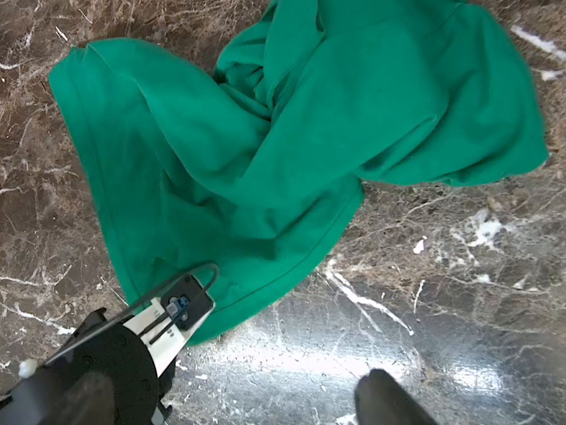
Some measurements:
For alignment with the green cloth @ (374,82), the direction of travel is right.
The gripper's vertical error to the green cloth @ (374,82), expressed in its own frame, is 46 mm up.
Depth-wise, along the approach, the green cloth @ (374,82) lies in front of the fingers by 180 mm.
